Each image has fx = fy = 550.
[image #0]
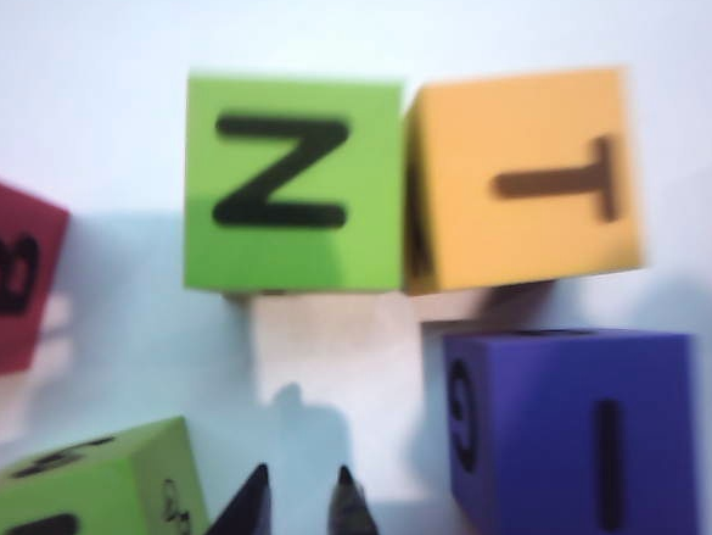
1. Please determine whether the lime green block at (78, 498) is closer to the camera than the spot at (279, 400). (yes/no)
yes
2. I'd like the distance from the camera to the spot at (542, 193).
13.2 centimetres
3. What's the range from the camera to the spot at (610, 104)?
13.4 centimetres
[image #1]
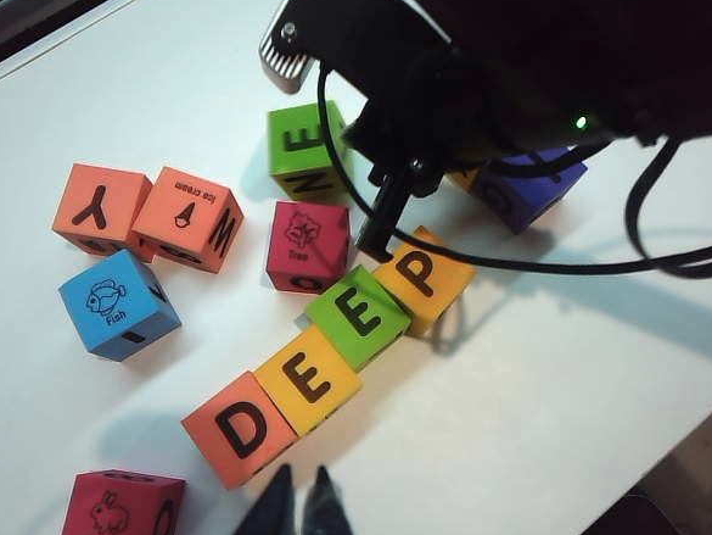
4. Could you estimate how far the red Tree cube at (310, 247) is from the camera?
36.9 centimetres
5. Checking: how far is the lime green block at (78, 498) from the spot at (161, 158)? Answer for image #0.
10.1 centimetres
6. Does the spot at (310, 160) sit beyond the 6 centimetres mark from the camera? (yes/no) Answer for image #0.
yes
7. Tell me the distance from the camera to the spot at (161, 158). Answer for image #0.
17.7 centimetres
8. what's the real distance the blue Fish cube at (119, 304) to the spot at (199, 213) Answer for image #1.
8.0 centimetres
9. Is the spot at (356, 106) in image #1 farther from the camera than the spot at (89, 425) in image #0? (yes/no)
yes
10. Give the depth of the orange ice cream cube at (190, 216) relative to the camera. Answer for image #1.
37.5 centimetres
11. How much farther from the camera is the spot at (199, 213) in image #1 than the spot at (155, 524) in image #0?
24.7 centimetres
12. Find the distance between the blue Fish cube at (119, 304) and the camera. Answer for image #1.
35.8 centimetres
